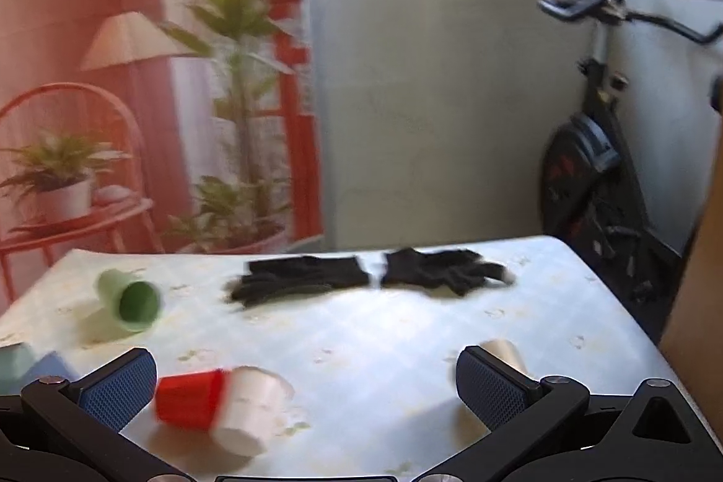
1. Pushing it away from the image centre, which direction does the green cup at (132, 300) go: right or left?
left
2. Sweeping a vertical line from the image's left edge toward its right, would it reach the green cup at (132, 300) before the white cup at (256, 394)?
yes
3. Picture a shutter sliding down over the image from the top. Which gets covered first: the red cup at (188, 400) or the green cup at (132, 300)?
the green cup
